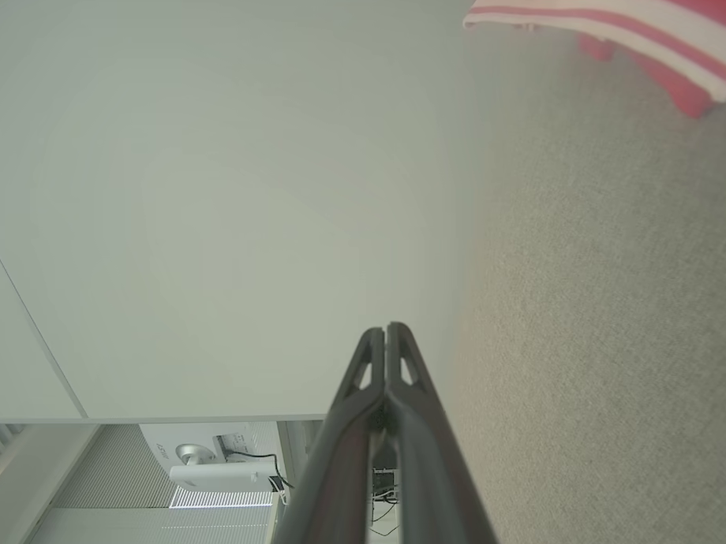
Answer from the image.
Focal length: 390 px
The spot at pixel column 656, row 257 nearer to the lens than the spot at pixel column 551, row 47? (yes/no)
yes
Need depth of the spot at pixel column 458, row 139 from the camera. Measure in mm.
about 708 millimeters
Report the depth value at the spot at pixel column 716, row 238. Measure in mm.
about 130 millimeters
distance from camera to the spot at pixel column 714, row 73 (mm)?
about 129 millimeters
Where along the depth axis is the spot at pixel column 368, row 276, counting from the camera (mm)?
about 811 millimeters
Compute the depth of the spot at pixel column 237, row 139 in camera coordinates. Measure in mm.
about 702 millimeters
